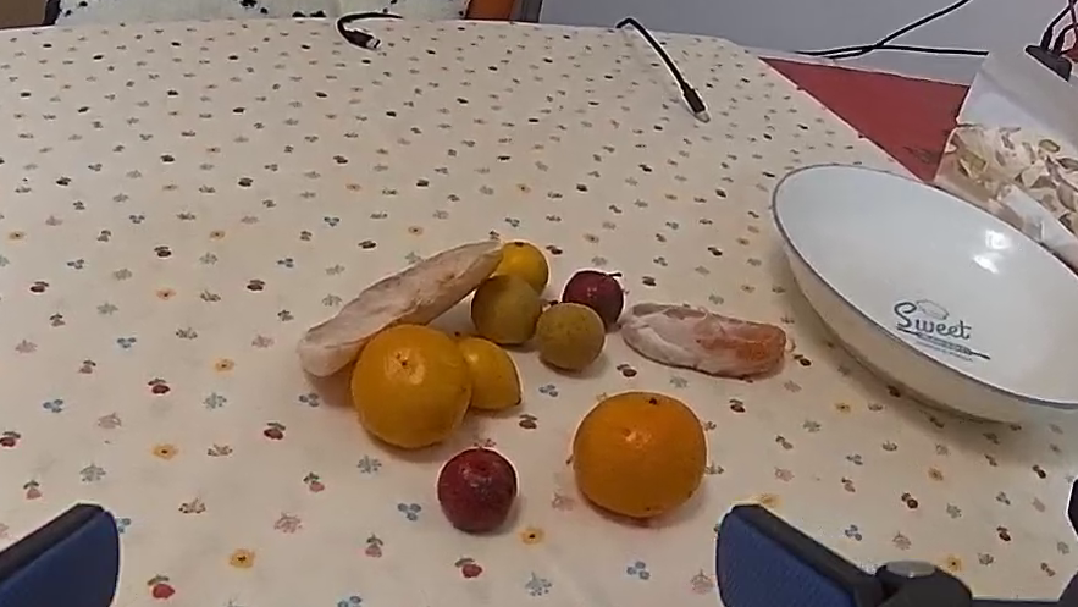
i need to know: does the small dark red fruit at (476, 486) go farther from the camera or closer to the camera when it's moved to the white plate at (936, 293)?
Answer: farther
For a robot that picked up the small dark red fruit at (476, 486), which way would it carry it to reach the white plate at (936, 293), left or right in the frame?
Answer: right
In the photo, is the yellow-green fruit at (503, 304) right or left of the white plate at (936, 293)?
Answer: left
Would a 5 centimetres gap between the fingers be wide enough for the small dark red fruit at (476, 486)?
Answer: yep
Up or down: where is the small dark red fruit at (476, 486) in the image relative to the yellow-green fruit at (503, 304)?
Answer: down
